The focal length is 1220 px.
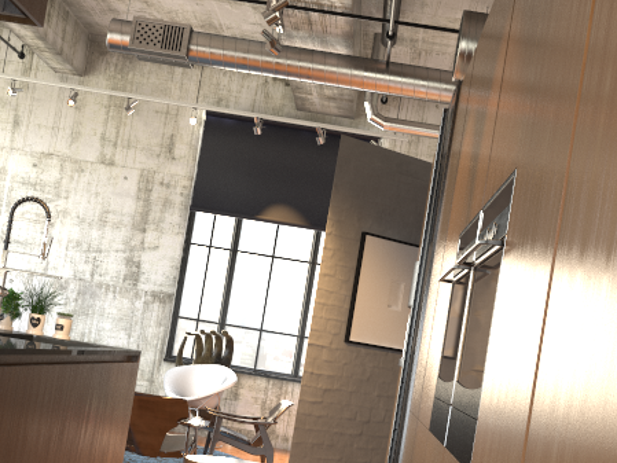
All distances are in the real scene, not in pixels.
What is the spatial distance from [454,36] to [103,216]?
5.70 metres

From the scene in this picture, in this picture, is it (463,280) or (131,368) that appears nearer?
(463,280)

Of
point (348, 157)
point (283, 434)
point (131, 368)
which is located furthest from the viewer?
point (283, 434)

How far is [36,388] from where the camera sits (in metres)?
5.06

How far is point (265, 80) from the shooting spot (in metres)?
17.1

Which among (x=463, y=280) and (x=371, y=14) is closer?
(x=463, y=280)

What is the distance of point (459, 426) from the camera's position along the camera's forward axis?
3.54m

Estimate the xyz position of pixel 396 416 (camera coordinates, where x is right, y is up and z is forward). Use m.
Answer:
(0.54, -1.14, 7.39)

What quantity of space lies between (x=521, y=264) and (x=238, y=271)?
14364 mm

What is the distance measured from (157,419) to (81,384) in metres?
5.50

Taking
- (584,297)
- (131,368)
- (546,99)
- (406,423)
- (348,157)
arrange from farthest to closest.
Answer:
(348,157) → (131,368) → (406,423) → (546,99) → (584,297)

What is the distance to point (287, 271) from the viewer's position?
17.0 metres

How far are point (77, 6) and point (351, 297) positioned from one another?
774 centimetres

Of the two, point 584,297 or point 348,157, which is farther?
point 348,157

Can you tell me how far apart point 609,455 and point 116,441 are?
5770 millimetres

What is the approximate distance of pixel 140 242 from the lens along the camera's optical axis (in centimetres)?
1698

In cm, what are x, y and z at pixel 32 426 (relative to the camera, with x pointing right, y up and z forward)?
(-115, -82, 508)

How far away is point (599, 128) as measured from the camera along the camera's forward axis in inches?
77.9

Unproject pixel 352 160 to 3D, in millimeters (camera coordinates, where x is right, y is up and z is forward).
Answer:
(348, 560, 9650)

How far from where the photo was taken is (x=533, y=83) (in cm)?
308

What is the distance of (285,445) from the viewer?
1661 centimetres

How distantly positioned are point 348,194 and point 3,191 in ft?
28.8

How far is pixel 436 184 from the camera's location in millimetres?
7500
